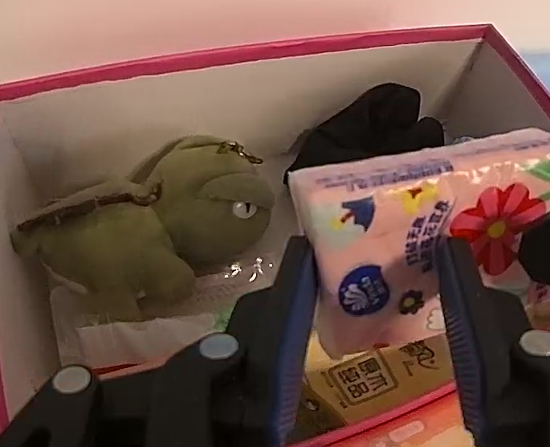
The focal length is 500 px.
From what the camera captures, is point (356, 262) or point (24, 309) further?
point (24, 309)

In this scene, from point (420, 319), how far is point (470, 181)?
3.7 centimetres

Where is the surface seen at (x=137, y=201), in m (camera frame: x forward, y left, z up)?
(0.216, 0.062, 0.008)

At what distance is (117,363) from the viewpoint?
19.4 centimetres

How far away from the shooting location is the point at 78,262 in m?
0.200

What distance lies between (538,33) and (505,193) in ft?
0.960

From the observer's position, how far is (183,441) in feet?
0.201

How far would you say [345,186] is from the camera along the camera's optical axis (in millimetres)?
105

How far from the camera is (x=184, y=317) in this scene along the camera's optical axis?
0.210 metres

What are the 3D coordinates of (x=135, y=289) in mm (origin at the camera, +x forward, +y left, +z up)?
(209, 61, -30)

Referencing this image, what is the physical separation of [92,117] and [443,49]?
0.198 metres

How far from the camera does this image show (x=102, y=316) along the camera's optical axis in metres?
0.204

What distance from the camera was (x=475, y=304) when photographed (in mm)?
85

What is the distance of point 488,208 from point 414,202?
0.80 inches

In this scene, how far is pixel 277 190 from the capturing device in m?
0.288

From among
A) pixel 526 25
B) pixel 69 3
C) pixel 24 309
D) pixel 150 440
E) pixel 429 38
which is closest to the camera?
pixel 150 440

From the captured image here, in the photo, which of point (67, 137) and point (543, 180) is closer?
point (543, 180)

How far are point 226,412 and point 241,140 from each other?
0.215 m

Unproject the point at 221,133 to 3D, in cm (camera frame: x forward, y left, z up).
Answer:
(26.5, 3.0, 4.8)

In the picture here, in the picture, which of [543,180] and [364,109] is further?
[364,109]

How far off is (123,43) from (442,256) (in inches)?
8.77

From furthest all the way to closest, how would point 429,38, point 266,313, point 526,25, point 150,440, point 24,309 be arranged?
point 526,25 > point 429,38 > point 24,309 > point 266,313 > point 150,440

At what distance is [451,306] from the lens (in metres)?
0.093
